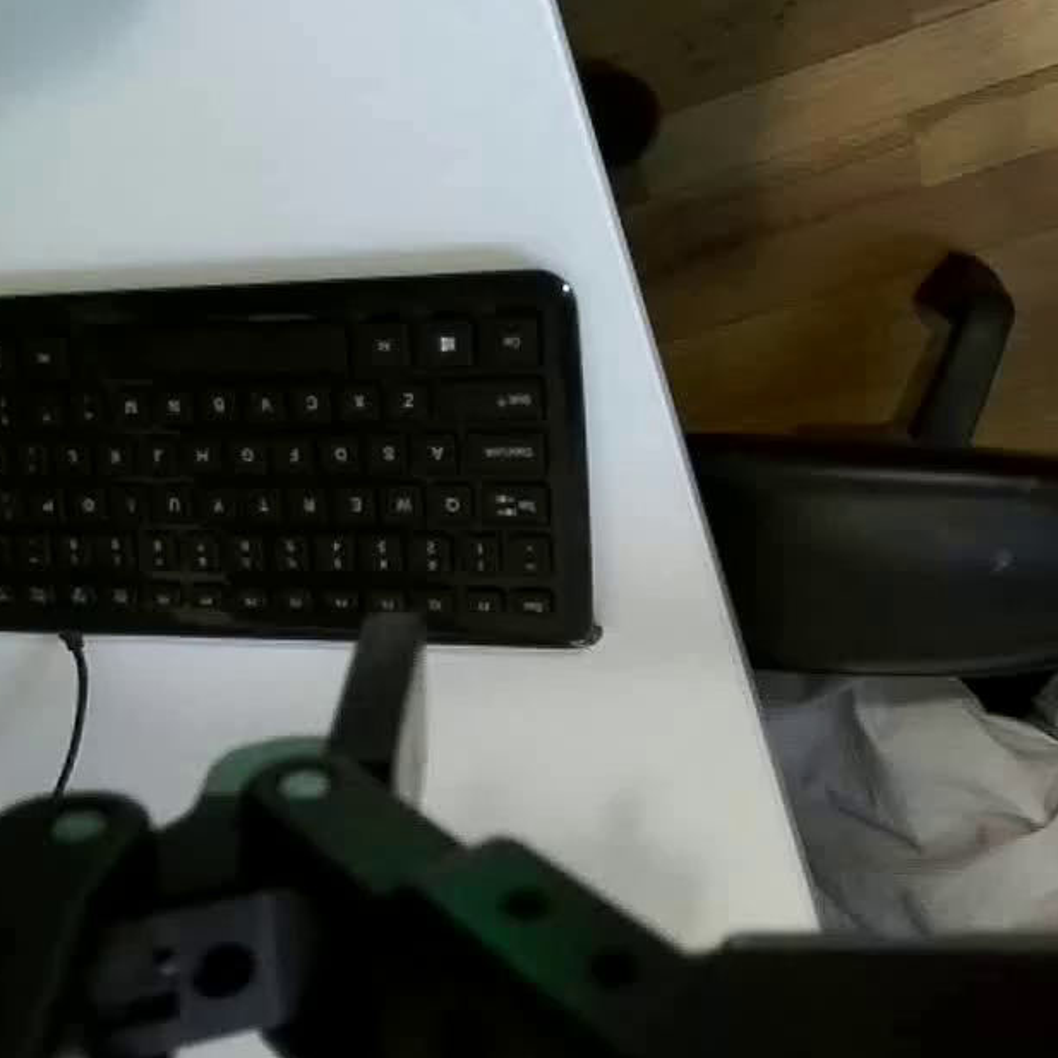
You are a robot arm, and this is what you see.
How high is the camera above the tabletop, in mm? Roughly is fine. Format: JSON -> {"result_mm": 442}
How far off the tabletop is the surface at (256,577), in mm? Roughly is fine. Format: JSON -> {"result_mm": 20}
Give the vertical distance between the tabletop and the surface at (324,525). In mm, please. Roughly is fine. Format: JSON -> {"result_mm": 17}
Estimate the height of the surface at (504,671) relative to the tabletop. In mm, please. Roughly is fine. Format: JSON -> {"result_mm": 0}
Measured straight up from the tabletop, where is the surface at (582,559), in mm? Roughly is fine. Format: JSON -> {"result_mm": 19}
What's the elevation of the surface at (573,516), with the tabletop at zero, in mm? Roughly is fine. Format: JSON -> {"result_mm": 19}
